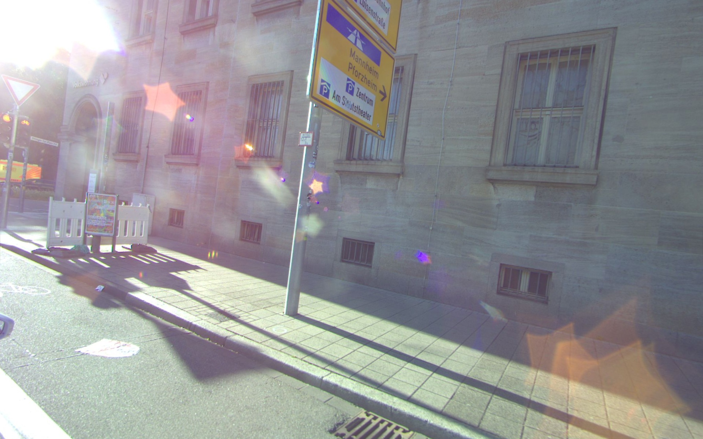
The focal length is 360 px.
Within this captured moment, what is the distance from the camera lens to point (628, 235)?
5476mm

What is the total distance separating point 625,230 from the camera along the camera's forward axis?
549 centimetres

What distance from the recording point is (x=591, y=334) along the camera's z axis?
564 cm

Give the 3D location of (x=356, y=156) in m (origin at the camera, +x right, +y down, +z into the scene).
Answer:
(0.09, -1.62, 8.38)

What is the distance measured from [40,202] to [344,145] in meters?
25.1

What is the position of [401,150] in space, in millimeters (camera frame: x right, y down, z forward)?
(987, -1570, 7425)

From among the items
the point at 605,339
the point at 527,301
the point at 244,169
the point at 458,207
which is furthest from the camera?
the point at 244,169

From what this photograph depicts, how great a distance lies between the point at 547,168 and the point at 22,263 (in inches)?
385

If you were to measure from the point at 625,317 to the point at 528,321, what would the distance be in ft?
4.38

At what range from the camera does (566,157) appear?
6.21 m

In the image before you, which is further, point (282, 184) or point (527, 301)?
point (282, 184)

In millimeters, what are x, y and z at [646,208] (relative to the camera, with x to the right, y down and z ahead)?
(4364, -297, 5371)

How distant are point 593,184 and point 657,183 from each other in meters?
0.80

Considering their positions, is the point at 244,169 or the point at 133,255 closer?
the point at 133,255

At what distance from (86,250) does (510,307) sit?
8.60 m

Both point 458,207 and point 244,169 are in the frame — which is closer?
point 458,207

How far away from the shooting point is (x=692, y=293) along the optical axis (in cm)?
507

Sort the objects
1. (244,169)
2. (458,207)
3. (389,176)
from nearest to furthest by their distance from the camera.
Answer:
(458,207) → (389,176) → (244,169)

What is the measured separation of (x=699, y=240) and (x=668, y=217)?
45cm

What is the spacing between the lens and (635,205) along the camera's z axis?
5459mm

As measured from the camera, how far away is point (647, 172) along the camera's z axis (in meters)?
5.39

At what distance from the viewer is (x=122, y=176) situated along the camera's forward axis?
13194 mm

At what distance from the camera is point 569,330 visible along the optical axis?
5785mm
